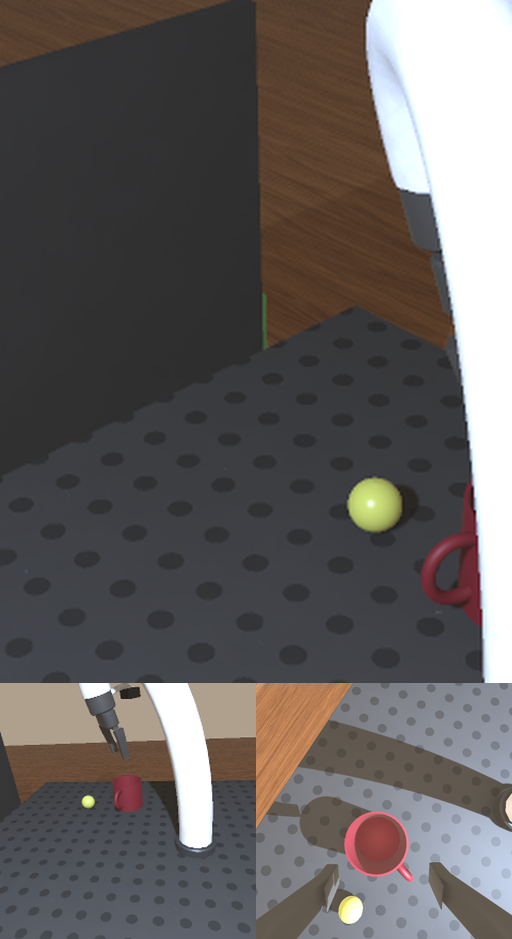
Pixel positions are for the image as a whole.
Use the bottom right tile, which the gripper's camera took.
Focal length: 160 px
Between the ball at pixel [350, 909] and the mug at pixel [377, 845], how far is it? Tell me briefly.
110 mm
Which is farther from the spot the photo was taken from, the mug at pixel [377, 845] or the ball at pixel [350, 909]? Answer in a sentence.
My answer is the mug.
I'd like to know the distance between the point at [269, 706] and the point at [405, 711]. Tell me briefly.
Just about 1335 mm.
